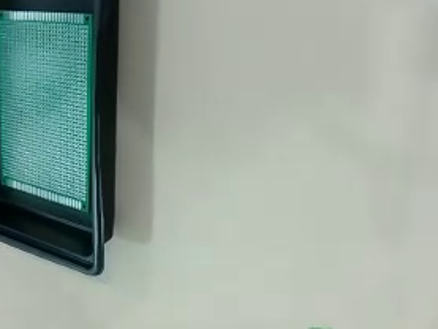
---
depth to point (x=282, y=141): 0.271 metres
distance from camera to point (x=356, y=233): 0.263 metres
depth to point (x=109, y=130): 0.305 metres
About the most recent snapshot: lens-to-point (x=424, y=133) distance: 0.238 metres
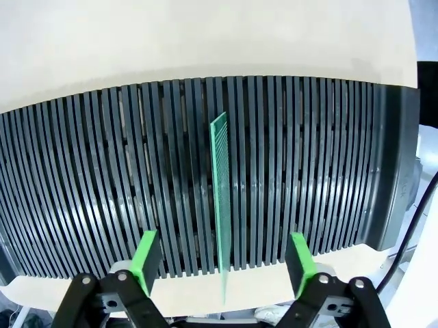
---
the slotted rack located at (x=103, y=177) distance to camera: 0.184 metres
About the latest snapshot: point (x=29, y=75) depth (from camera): 0.166 metres
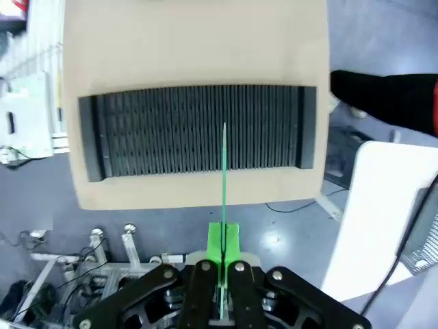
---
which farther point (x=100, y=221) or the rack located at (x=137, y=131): Point (x=100, y=221)
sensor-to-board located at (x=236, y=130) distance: 0.492 metres
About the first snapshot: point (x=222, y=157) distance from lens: 0.288 metres
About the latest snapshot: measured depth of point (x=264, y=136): 0.503 metres
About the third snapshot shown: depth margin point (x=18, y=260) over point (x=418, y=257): 0.893 metres
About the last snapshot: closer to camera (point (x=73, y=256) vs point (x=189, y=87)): Point (x=189, y=87)
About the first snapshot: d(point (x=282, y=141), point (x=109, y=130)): 0.096 metres
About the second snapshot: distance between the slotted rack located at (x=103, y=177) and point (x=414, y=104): 0.294 metres
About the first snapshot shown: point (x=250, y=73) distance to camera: 0.270 metres
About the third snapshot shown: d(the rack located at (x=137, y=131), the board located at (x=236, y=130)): 0.202 metres
